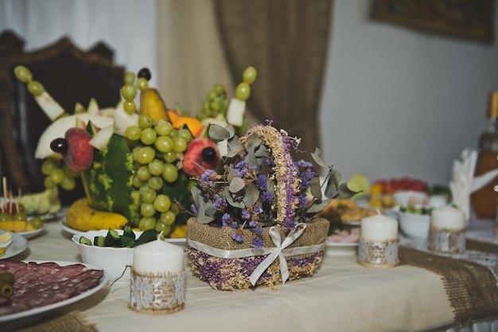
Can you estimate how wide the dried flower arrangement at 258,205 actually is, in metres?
approximately 0.246m
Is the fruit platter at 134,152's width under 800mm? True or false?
true
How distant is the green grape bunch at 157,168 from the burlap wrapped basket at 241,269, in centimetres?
approximately 24.3cm
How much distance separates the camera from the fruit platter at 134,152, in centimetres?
approximately 125.3cm
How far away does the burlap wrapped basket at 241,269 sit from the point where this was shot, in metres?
approximately 1.084m
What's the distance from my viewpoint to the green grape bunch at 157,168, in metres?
approximately 1.225m
